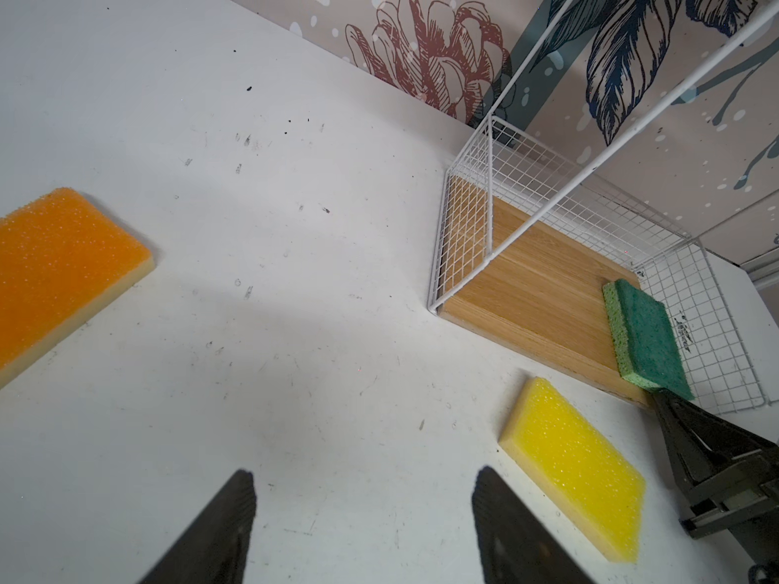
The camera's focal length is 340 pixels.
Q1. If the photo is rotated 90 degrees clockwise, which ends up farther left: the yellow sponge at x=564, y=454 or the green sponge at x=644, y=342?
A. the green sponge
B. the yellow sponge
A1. B.

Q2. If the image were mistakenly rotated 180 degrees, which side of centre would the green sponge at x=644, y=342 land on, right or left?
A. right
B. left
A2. B.

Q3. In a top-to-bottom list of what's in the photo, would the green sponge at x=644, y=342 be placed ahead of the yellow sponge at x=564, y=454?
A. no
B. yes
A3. B.

